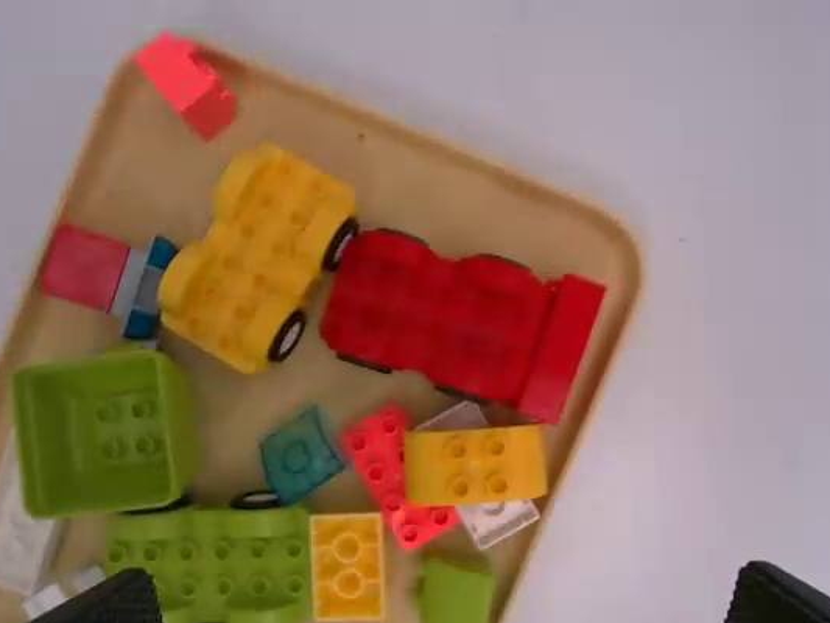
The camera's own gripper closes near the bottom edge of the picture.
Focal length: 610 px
**Tell me how far the end effector's fingertips are from the white block at (16, 544).**
27.9 centimeters

**Looking at this frame, how far are the fingertips from the red block at (172, 63)?**
26.8 centimeters

